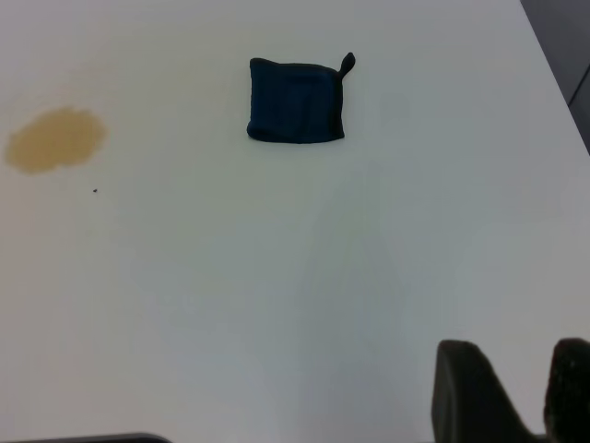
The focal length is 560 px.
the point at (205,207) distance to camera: 56.5 centimetres
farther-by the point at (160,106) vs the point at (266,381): 17.0 centimetres
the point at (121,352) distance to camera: 48.4 centimetres
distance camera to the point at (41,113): 63.4 centimetres
